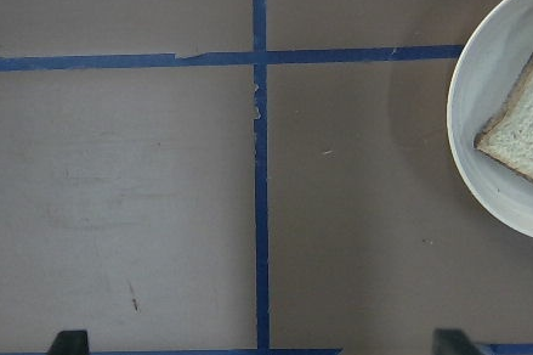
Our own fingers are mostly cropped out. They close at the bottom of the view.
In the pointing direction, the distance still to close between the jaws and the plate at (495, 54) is twenty-seven centimetres.
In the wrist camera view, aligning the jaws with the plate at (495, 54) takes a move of nineteen centimetres to the right and nine centimetres up.
